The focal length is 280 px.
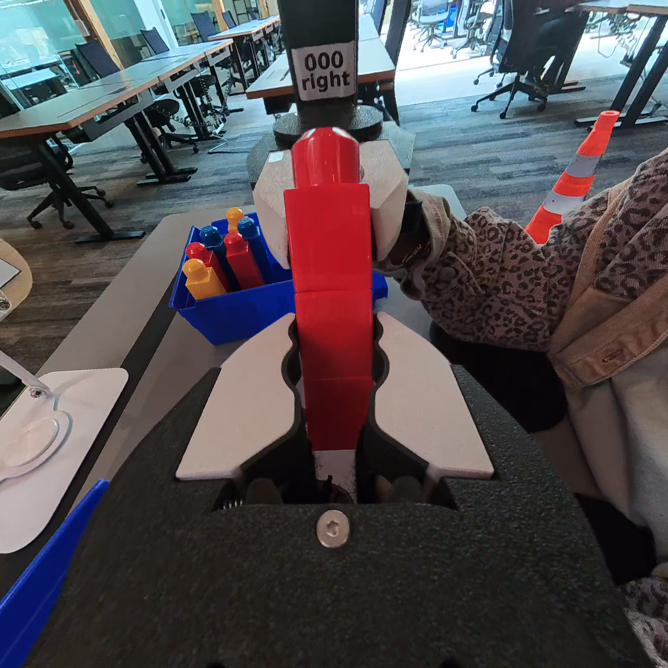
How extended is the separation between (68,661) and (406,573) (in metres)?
0.048

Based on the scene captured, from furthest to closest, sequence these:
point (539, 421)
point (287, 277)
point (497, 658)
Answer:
point (287, 277) > point (539, 421) > point (497, 658)

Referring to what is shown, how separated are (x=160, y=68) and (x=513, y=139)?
326.2 centimetres

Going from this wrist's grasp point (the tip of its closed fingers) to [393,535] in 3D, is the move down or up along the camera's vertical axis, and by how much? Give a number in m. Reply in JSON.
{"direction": "down", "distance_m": 0.044}

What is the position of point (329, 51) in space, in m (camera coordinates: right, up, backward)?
(-0.003, 0.172, -0.170)

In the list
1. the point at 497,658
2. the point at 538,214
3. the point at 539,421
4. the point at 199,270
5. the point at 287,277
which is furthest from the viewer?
the point at 538,214

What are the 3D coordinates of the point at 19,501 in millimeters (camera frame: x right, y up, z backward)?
(-363, -193, -323)

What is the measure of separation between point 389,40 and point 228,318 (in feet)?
7.470

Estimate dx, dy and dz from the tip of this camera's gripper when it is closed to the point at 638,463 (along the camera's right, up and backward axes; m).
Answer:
(0.239, -0.111, -0.076)

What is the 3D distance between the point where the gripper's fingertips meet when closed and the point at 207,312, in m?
0.292

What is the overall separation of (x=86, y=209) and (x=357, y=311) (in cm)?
275.8

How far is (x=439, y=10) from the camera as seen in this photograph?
4.506 meters

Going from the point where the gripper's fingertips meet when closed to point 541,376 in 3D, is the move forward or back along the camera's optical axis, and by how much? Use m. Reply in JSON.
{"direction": "forward", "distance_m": 0.182}

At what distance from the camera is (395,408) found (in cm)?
7.8

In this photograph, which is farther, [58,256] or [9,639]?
[58,256]

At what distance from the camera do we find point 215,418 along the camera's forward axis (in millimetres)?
75

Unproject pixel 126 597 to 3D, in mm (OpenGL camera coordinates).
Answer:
(-31, -40, -43)

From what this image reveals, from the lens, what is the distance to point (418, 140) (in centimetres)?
273.3

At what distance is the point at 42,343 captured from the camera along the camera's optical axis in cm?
155.6

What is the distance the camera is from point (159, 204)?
254.8 centimetres

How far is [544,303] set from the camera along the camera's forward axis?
11.92 inches

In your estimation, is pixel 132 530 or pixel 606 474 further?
pixel 606 474

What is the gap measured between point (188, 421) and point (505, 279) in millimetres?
332

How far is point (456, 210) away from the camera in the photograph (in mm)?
594

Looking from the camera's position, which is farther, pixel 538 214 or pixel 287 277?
pixel 538 214

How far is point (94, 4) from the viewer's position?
4.178 meters

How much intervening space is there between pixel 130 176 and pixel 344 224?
4107 millimetres
